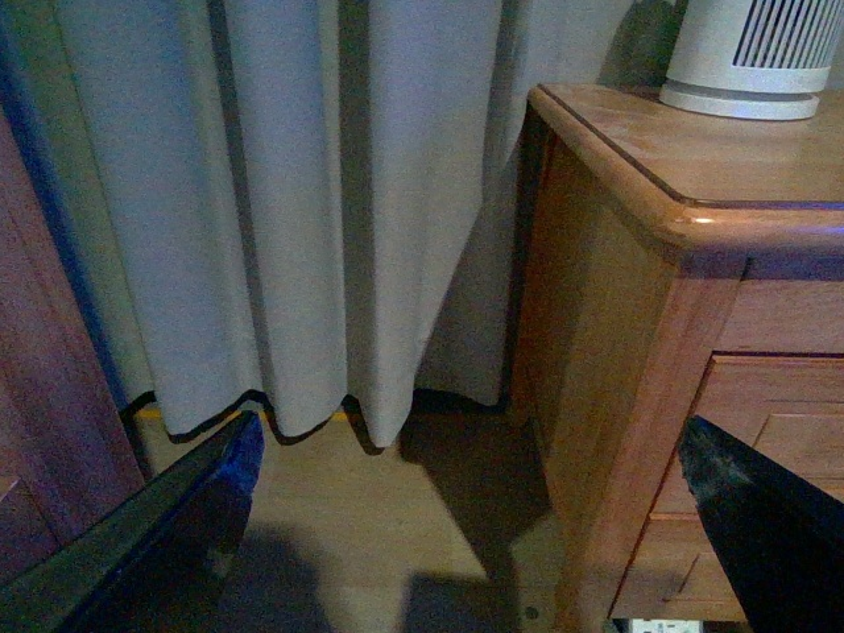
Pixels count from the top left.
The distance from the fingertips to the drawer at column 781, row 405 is 32 centimeters.
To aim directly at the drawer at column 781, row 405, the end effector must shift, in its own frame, down.
